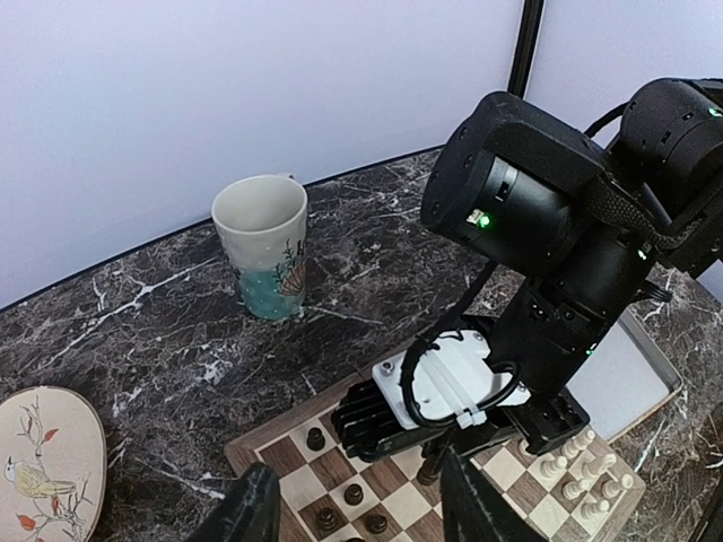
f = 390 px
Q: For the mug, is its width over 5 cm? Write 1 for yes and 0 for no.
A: 1
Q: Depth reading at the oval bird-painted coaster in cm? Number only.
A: 27.5
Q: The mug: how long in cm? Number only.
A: 15.5
